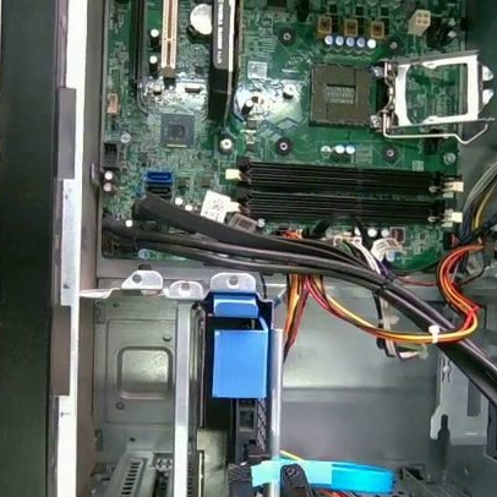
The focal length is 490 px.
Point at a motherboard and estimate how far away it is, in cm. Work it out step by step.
Position in the image: (245, 102)
Edge pixels: (102, 131), (441, 131)
Size in the image = 441 − 102 = 339 px
Physical size ≈ 23.0 cm
Distance from the camera = focal length × physical size ÷ size in the image = 490 × 23.0 ÷ 339 = 33.2 cm
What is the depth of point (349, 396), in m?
0.35
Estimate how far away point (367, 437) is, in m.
0.36
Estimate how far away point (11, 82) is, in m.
0.16
